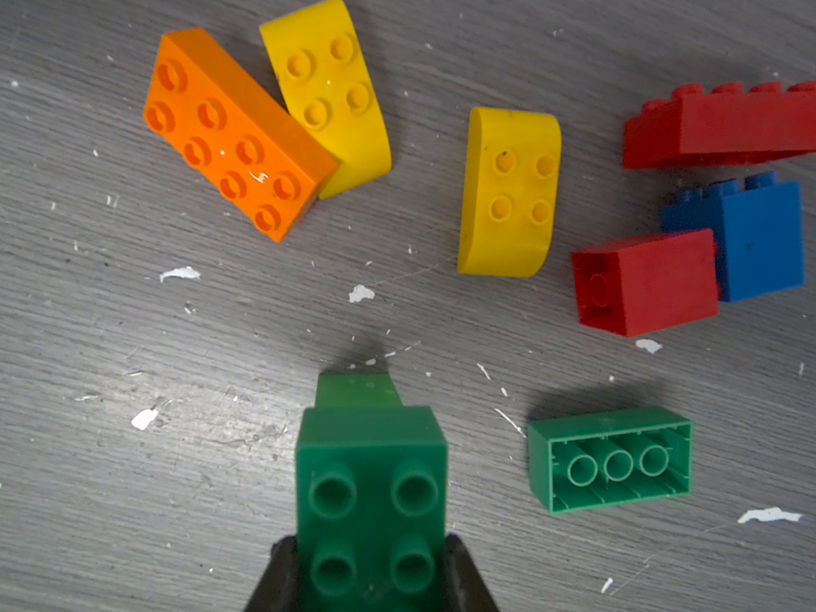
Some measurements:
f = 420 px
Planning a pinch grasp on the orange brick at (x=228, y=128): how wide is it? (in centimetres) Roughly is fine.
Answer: 4 centimetres
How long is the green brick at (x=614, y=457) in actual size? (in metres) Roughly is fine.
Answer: 0.07 metres
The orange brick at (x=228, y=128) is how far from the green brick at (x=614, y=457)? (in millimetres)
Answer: 197 millimetres
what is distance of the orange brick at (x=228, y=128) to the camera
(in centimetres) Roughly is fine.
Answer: 14 centimetres
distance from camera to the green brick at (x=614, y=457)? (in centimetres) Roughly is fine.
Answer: 18 centimetres
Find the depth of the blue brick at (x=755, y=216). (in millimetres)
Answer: 156 millimetres
